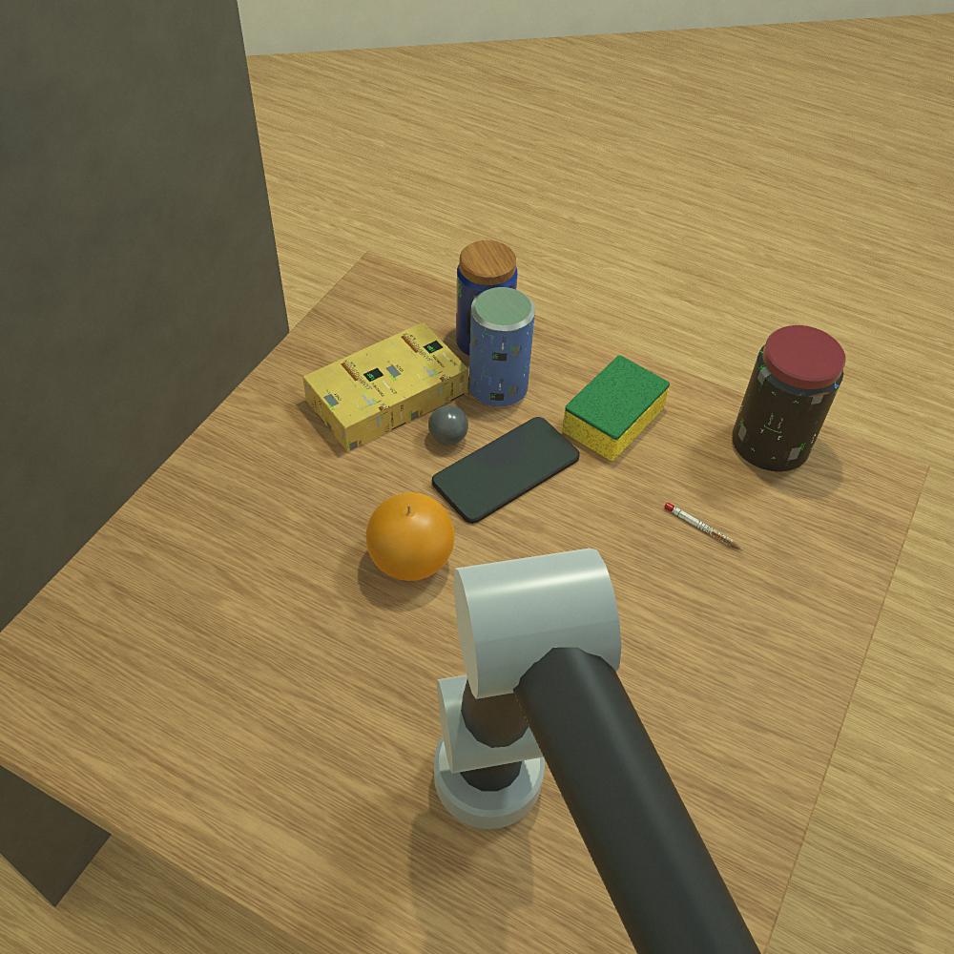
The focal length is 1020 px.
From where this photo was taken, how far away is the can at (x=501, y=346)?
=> 105.0 cm
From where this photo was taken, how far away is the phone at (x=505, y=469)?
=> 106.1 cm
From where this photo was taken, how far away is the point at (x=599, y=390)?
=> 109.1 cm
